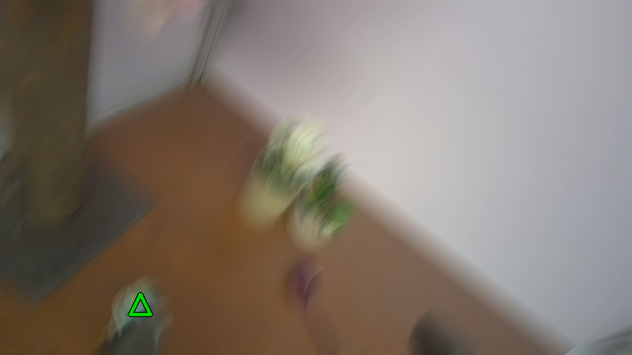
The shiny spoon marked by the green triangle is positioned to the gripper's left.
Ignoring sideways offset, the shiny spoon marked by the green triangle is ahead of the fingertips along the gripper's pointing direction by 11.0 centimetres.
